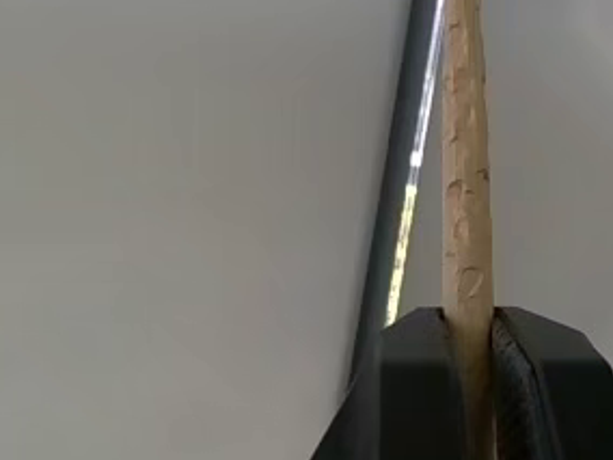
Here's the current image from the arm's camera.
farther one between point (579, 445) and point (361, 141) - point (361, 141)
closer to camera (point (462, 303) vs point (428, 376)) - point (428, 376)
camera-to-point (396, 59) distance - 86.4 centimetres
